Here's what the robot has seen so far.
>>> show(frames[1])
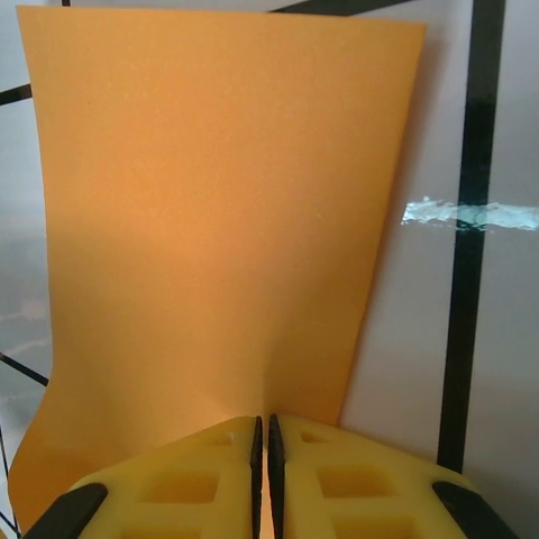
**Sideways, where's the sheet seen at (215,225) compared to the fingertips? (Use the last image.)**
1.1 cm left

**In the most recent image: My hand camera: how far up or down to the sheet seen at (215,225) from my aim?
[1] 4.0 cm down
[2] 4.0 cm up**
2

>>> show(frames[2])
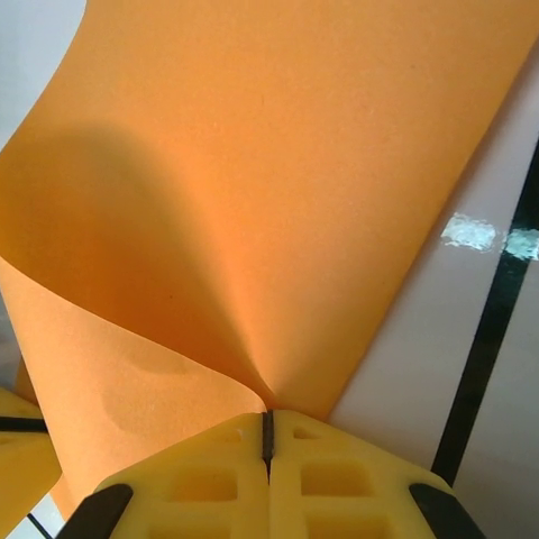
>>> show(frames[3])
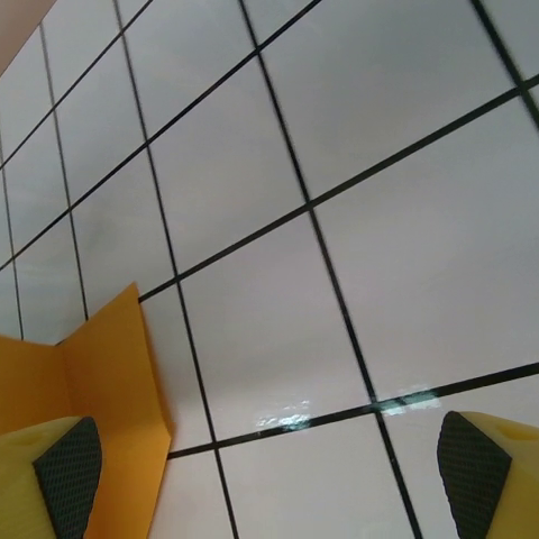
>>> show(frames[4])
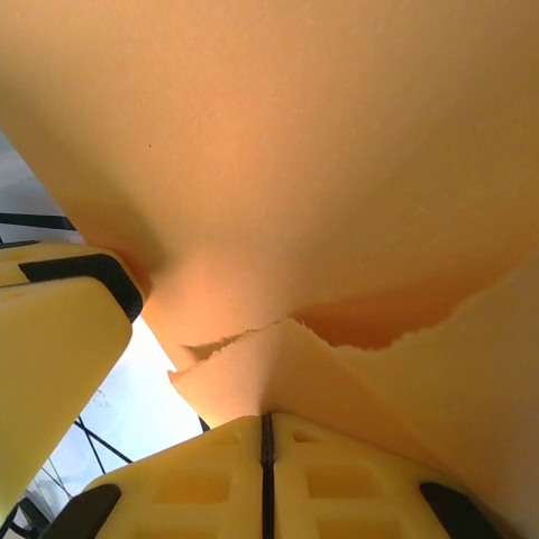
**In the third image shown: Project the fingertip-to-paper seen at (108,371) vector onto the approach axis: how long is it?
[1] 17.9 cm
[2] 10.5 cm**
1

